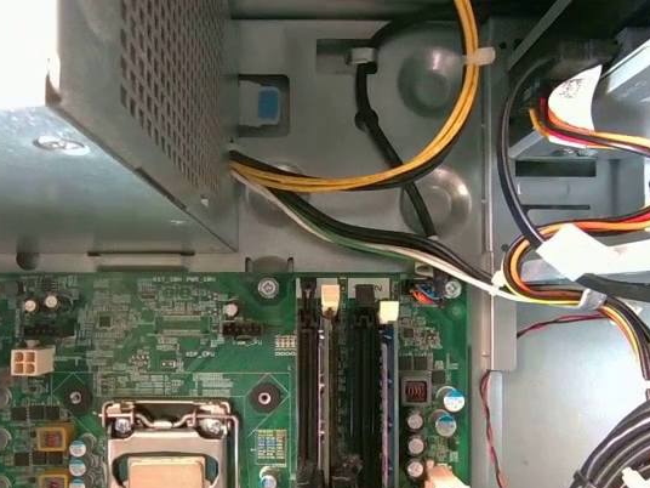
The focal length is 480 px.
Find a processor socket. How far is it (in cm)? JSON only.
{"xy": [166, 487], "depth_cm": 18.3}
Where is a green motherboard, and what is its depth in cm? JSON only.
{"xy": [153, 341], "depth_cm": 19.0}
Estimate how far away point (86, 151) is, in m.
0.065
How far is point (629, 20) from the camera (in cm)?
12.3
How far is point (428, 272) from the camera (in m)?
0.188
